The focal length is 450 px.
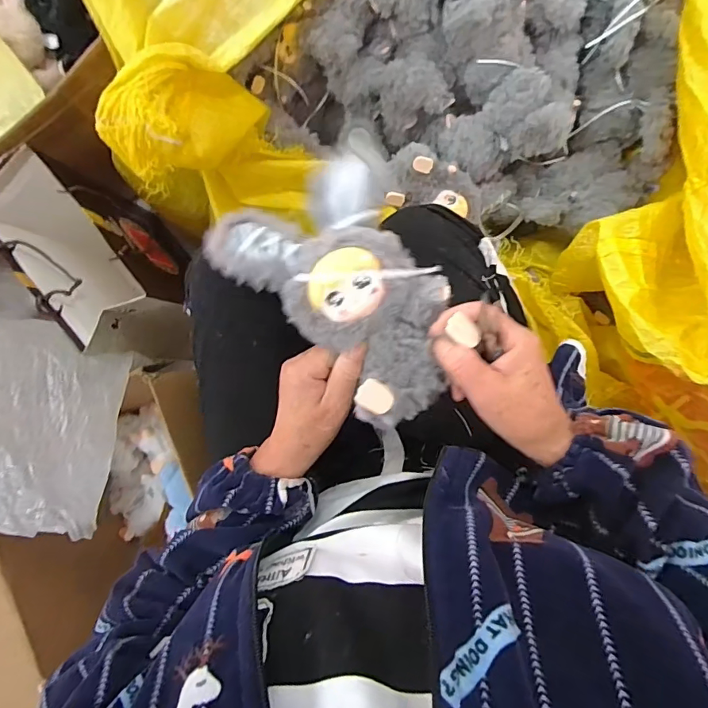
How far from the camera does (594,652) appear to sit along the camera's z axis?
0.667 ft

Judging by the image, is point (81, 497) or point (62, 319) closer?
point (81, 497)

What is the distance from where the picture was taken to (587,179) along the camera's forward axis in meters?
0.695

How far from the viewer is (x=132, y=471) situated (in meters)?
0.791

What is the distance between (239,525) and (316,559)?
4.00 inches

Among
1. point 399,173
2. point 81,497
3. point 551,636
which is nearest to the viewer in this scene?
point 551,636

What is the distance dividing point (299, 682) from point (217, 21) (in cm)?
70.0

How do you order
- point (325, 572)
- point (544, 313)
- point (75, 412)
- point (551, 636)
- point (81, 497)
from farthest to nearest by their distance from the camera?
point (544, 313), point (75, 412), point (81, 497), point (325, 572), point (551, 636)

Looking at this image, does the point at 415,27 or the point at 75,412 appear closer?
the point at 75,412

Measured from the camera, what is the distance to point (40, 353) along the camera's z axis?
512 millimetres

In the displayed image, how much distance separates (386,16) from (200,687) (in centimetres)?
75.2

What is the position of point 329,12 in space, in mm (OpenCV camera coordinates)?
(-33, -462, 613)

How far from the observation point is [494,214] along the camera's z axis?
70.1 cm

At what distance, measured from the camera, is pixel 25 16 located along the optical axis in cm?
61.0

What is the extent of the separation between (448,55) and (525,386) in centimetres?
57.4

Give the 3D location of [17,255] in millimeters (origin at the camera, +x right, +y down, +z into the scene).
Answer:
(-462, -135, 621)

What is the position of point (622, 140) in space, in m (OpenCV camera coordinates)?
(0.421, -0.334, 0.709)

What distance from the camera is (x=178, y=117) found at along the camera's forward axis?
51.3 cm

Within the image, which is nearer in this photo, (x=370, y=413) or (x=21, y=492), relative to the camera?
(x=370, y=413)

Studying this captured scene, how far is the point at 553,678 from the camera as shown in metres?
0.196

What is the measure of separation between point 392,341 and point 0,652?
0.887 metres

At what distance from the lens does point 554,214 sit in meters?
0.645

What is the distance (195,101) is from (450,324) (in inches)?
17.79
